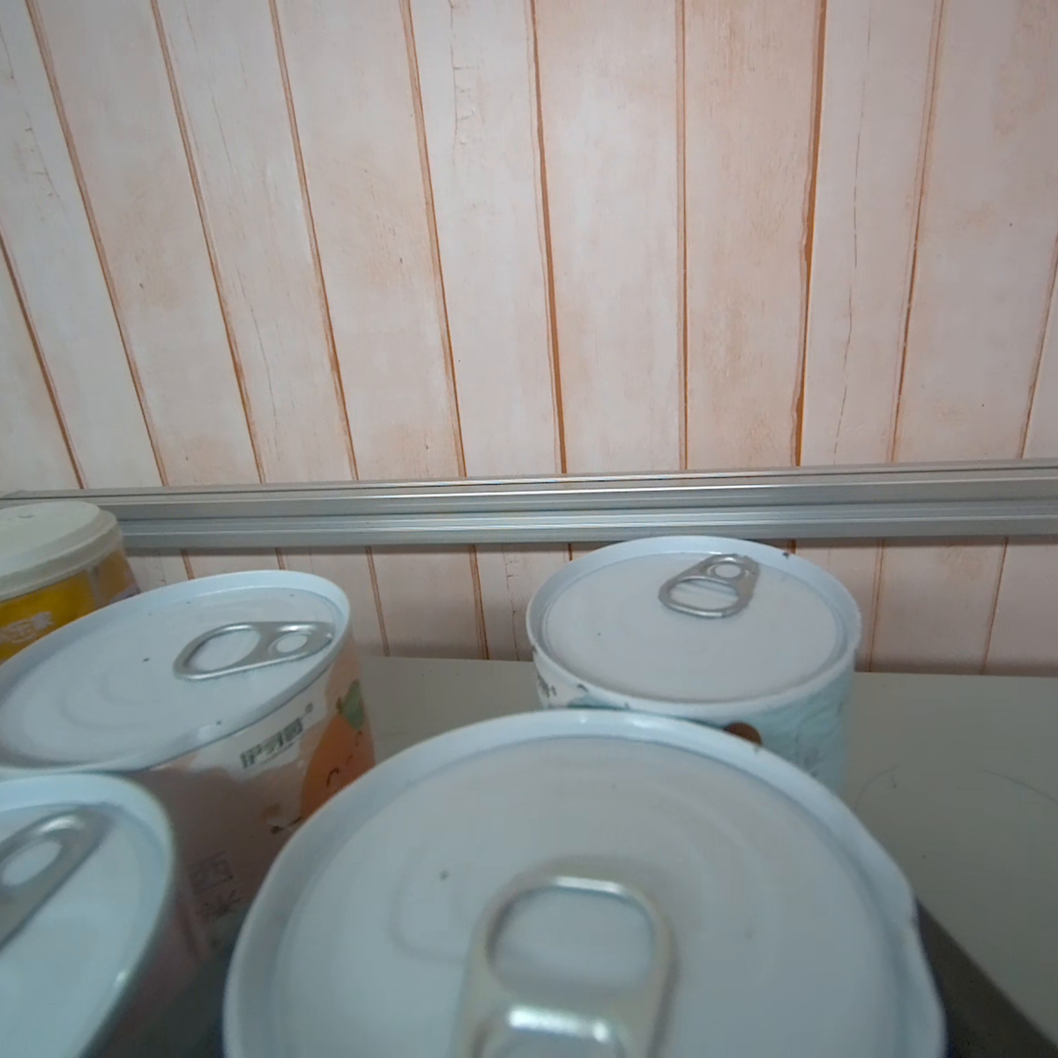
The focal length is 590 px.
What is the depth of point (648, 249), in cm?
32.4
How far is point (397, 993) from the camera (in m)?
0.061
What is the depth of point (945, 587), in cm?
35.7
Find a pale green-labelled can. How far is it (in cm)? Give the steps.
Position in the image: (690, 642)
Endpoints: (538, 591), (850, 682)
Span in the image = √((850 - 538)² + (682 - 591)²) = 325 px
Actual span ≈ 7.3 cm
Depth = focal length × actual span / span in the image = 590 × 7.3 / 325 = 13.3 cm
